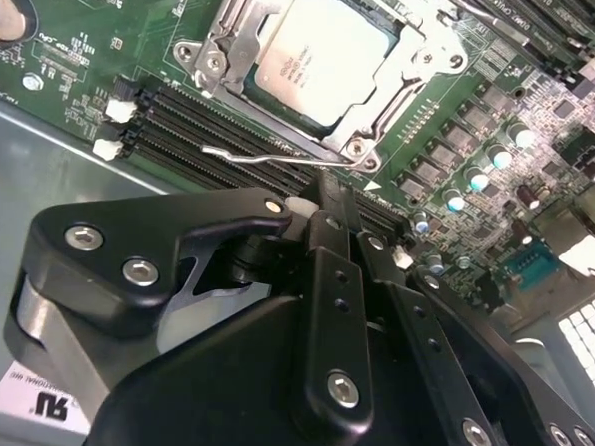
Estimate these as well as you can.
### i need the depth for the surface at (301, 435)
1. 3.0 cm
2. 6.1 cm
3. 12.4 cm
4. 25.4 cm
2

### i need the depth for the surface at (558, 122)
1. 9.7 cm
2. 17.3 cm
2

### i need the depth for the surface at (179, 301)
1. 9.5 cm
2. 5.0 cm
1

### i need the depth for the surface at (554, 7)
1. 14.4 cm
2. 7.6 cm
1

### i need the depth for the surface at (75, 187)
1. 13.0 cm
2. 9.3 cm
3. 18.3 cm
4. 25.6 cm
3

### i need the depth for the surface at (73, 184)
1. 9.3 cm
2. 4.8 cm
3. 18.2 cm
3

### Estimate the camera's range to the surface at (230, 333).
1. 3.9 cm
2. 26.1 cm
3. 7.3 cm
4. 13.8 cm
3

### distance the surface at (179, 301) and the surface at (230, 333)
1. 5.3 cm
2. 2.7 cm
2

